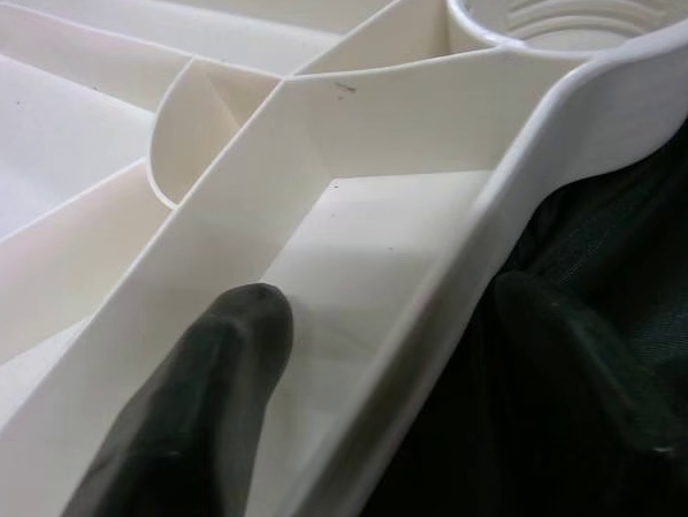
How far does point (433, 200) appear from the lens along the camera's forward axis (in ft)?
0.388

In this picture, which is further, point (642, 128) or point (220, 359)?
point (642, 128)

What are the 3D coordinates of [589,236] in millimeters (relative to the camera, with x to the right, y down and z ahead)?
(55, -5, 105)

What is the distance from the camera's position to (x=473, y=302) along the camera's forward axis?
0.091m

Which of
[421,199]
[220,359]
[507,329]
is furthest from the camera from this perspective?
[421,199]

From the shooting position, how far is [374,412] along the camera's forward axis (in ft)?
0.230

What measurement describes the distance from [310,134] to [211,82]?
3.8 centimetres

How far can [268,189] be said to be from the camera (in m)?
0.126

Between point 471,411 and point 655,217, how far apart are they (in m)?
0.061

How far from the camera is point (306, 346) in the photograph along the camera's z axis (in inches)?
4.36

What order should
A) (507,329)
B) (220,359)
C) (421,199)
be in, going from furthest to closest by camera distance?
(421,199)
(507,329)
(220,359)

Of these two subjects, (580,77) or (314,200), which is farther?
(314,200)

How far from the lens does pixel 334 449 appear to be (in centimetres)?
6.5

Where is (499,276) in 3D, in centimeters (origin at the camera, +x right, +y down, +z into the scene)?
(3.1, 0.4, 9.5)

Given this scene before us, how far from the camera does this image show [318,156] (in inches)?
5.22

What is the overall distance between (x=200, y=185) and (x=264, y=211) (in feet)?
0.060

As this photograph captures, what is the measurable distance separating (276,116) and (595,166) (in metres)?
0.077

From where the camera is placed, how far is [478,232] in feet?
0.250

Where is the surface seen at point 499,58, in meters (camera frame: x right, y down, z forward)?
(0.029, -0.037, 0.087)

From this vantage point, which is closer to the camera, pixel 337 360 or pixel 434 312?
pixel 434 312

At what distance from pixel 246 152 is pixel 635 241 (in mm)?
94

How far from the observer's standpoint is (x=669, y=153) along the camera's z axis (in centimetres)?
10.8

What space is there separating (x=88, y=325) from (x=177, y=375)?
0.047 meters
